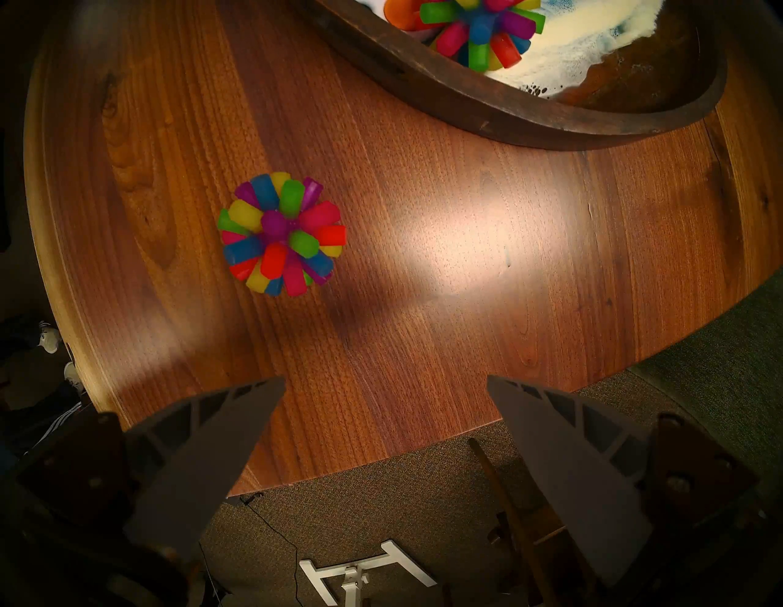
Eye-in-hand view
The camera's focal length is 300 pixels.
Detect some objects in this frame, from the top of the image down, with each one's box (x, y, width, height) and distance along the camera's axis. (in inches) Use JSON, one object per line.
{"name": "brown wooden bowl", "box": [291, 0, 435, 150], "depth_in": 7.3}
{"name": "colorful spiky ball", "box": [419, 0, 126, 73], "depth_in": 4.9}
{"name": "colorful spiky ball", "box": [217, 172, 129, 124], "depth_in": 6.0}
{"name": "white metal stand", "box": [299, 540, 137, 67], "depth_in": 45.6}

